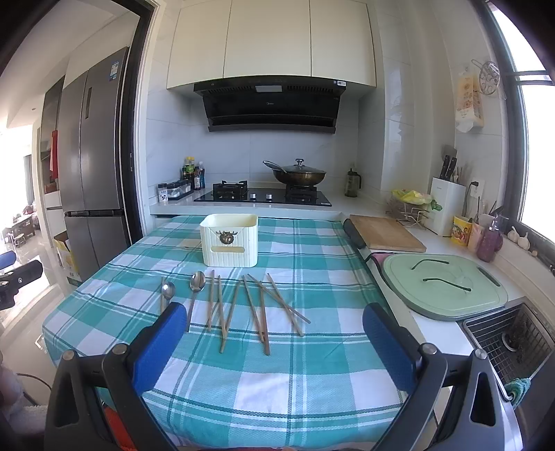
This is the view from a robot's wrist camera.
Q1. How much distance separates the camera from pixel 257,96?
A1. Approx. 113.4 centimeters

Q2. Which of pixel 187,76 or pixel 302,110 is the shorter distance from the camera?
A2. Pixel 187,76

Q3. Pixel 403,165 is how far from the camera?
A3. Approx. 94.7 centimeters

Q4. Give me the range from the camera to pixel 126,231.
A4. Approx. 106.5 centimeters

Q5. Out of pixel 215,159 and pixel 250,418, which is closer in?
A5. Pixel 250,418

